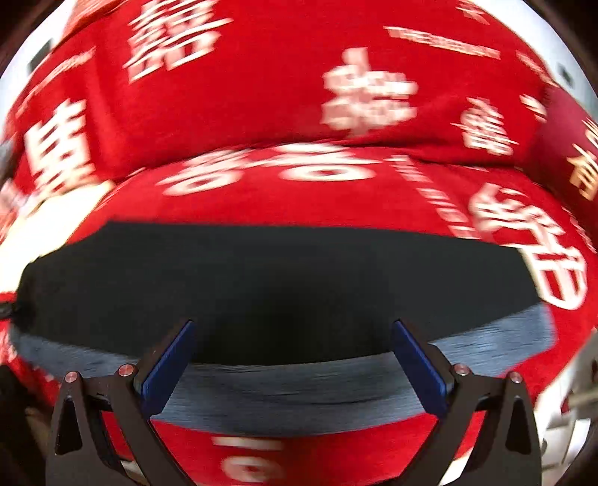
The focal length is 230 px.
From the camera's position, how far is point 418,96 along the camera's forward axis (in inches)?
13.34

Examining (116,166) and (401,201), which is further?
(116,166)

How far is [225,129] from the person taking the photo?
391mm

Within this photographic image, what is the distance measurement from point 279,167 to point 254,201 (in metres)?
0.108

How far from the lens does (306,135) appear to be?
0.407 m

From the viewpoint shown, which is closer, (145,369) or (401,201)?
(145,369)

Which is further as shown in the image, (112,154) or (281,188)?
(112,154)

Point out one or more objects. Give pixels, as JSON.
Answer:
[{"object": "blue-grey cloth", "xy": [299, 393]}]

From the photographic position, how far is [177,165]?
43.8cm

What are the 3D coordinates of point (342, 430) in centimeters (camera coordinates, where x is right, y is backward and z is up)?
(3.4, -12.2, -12.3)

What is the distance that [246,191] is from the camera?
0.325 m

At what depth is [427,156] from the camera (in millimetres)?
397

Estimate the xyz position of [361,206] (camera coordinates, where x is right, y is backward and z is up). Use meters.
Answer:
(0.088, -0.288, 0.062)

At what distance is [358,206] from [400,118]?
25.8cm

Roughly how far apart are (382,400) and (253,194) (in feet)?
0.958

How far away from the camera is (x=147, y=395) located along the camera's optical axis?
57 mm

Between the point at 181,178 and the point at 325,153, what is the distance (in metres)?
0.283

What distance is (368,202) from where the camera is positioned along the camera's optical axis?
29.3 cm
